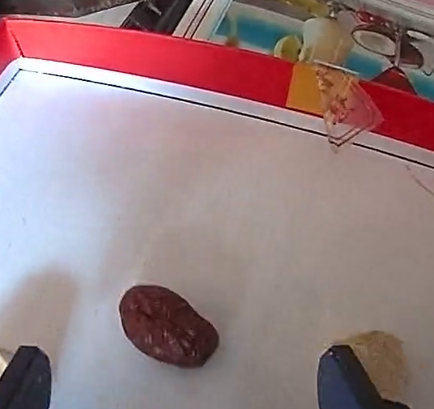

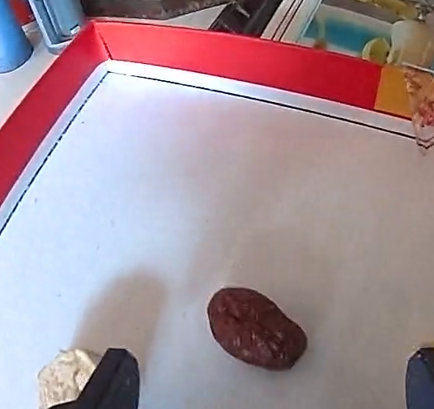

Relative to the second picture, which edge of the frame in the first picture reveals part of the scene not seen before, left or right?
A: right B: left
A
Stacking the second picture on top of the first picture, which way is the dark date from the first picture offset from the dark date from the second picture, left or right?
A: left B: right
A
